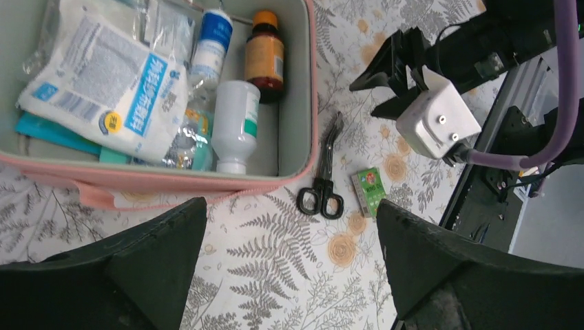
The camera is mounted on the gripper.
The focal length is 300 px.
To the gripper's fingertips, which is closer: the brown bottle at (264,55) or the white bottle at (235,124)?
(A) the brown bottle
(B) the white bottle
B
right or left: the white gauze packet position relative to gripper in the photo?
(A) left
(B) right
A
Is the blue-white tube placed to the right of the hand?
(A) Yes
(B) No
B
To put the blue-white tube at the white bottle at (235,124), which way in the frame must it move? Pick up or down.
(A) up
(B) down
B
